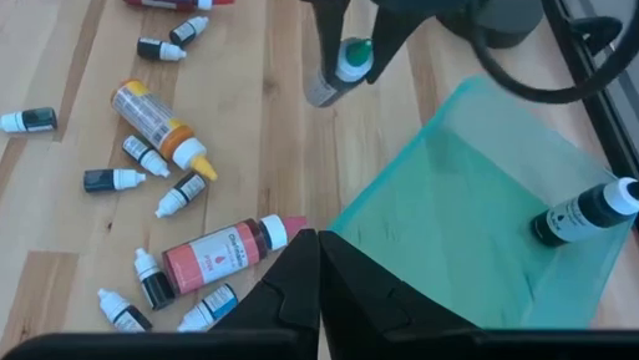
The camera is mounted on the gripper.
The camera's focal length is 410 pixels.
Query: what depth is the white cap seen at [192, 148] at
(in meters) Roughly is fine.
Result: 0.35 meters
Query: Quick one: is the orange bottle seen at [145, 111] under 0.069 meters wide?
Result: yes
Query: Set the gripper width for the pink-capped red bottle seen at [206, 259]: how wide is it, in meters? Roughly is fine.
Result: 0.03 meters
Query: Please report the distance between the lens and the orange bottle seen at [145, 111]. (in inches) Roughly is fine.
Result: 14 inches
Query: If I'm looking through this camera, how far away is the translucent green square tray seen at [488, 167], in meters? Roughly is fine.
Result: 0.43 meters
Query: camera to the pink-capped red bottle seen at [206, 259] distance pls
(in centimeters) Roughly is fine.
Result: 30 centimeters
